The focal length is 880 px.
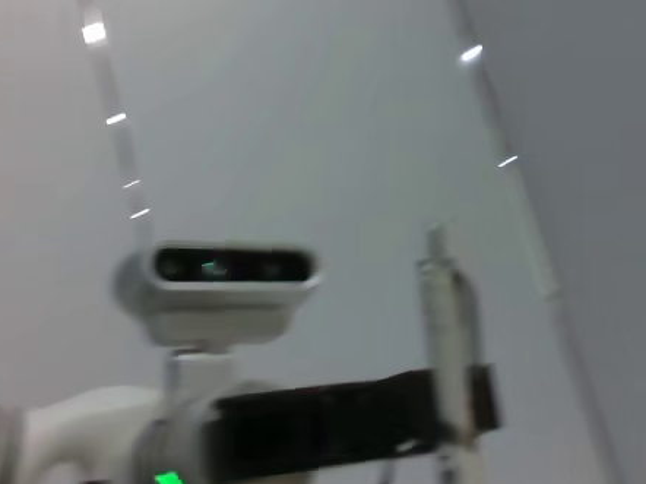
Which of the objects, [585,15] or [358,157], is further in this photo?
[358,157]

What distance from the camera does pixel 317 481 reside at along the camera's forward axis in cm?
87.1

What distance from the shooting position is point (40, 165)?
867 millimetres

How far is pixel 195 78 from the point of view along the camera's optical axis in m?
0.925

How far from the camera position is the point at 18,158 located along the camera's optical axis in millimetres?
863

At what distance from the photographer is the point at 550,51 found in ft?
2.830

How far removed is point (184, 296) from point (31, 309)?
460 millimetres

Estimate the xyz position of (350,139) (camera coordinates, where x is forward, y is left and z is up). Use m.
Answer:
(0.951, -0.029, 0.111)

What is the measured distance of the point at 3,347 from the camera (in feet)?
2.702

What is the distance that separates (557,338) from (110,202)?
490 millimetres

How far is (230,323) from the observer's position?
1.481 ft

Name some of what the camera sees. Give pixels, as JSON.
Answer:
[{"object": "pen", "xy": [447, 360]}]

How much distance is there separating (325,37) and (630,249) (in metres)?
0.401

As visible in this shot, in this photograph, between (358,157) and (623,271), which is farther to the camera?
(358,157)

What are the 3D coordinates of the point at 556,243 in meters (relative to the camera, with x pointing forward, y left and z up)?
(0.932, -0.248, -0.002)

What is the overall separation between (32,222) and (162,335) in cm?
46.0

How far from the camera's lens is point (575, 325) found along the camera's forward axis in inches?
36.84
